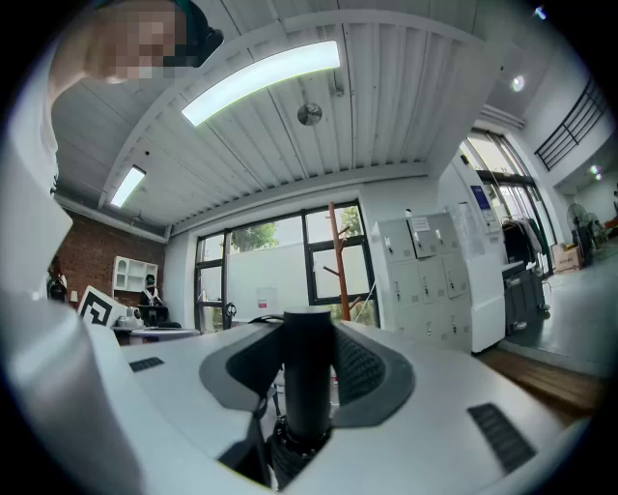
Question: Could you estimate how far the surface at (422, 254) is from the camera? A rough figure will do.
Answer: 1.2 m

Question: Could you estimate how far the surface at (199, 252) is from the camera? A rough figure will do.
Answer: 2.9 m

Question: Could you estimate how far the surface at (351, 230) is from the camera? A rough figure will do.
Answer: 2.3 m

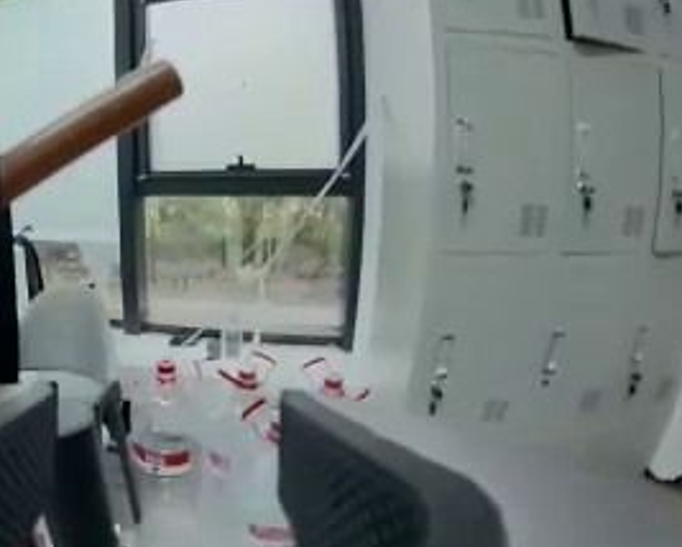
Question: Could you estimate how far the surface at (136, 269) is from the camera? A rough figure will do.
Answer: 1.5 m

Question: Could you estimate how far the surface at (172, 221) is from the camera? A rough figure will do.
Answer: 1.5 m

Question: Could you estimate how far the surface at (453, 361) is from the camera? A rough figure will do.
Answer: 1.0 m

